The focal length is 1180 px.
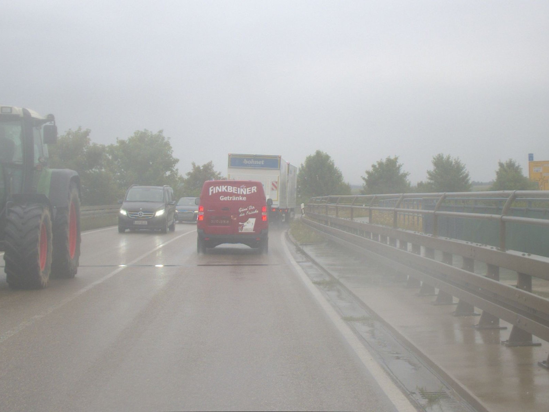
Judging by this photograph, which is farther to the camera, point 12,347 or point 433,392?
point 12,347

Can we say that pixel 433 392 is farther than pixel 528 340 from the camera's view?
No

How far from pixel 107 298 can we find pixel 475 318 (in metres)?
5.56

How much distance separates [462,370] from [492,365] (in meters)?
0.35

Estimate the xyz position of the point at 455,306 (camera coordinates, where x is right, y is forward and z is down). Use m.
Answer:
(2.20, 14.31, 1.21)

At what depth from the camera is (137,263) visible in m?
24.2

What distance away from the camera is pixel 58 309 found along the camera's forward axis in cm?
1478

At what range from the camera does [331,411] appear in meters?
7.94

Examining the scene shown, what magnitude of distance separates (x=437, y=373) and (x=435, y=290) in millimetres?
6347

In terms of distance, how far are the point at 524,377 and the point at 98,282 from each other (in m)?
11.1

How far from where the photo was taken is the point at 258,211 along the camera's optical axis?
2936cm

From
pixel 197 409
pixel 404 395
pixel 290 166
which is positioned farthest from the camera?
pixel 290 166

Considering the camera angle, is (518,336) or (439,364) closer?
(439,364)

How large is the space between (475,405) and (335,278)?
11366mm

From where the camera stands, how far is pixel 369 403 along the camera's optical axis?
8222mm

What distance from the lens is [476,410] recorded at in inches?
318

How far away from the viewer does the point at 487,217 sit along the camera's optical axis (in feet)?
83.8

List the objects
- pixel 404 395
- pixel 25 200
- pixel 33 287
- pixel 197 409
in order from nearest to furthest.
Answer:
pixel 197 409
pixel 404 395
pixel 33 287
pixel 25 200

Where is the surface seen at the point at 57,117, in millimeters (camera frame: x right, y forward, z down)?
(-3905, 21082, -1584)

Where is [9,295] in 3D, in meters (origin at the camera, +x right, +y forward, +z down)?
(-3.77, 16.63, 1.27)

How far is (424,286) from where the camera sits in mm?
17329

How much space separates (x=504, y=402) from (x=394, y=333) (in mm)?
4700

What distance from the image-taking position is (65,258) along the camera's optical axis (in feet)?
63.7
